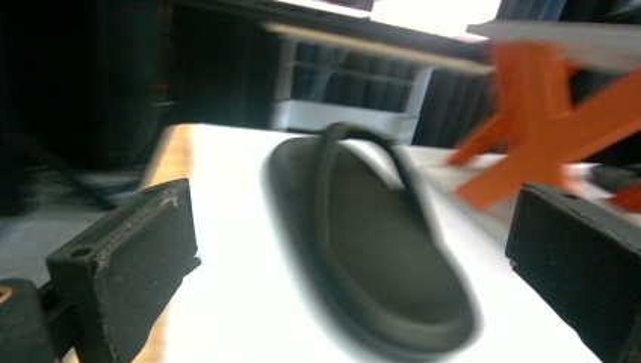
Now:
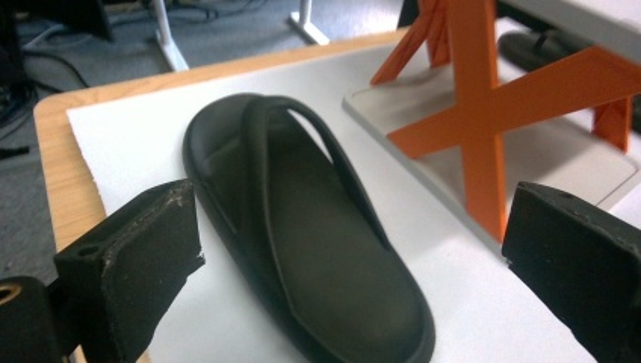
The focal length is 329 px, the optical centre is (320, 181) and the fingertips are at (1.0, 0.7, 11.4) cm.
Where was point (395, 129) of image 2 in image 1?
[464, 182]
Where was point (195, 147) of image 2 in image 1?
[280, 156]
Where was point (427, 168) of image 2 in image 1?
[492, 218]
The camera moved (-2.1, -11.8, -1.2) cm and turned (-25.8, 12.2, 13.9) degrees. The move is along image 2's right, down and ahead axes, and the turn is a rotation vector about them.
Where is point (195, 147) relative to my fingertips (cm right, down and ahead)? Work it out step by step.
Match in image 1: (280, 156)
Lens distortion: small
With the camera's turn undone = (280, 156) rotated by (25.8, -12.2, -13.9) degrees = (167, 8)
Disparity in y = 8 − 147 = -139 px
Pixels from centre = 8 − 181 = -173 px
Depth = (focal length × move down − pixels from centre × move ahead) / disparity = (329 × (-11.8) − (-173) × (-1.2)) / (-139) = (-3882.2 − 207.6) / (-139) = -4089.8 / (-139) = 29.4 cm
Right of the camera = (x − centre x) × depth / focal length = (195 − 320) × 29.4 / 329 = -11.2 cm
Down from the camera = (y − centre y) × depth / focal length = (147 − 181) × 29.4 / 329 = -3.0 cm
Offset = (right, down, depth) − fingertips = (-11.2, -3.0, 29.4) − (1.0, 0.7, 11.4) = (-12.2, -3.7, 18.0) cm
Between the fingers? no
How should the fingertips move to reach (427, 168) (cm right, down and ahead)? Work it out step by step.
Match in image 1: (492, 218)
Lens distortion: small
With the camera's turn undone = (492, 218) rotated by (25.8, -12.2, -13.9) degrees = (405, 34)
Disparity in y = 34 − 168 = -134 px
Pixels from centre = 34 − 181 = -147 px
Depth = (focal length × move down − pixels from centre × move ahead) / disparity = (329 × (-11.8) − (-147) × (-1.2)) / (-134) = (-3882.2 − 176.4) / (-134) = -4058.6 / (-134) = 30.3 cm
Right of the camera = (x − centre x) × depth / focal length = (427 − 320) × 30.3 / 329 = 9.9 cm
Down from the camera = (y − centre y) × depth / focal length = (168 − 181) × 30.3 / 329 = -1.2 cm
Offset = (right, down, depth) − fingertips = (9.9, -1.2, 30.3) − (1.0, 0.7, 11.4) = (8.9, -1.9, 18.9) cm
Between the fingers? no
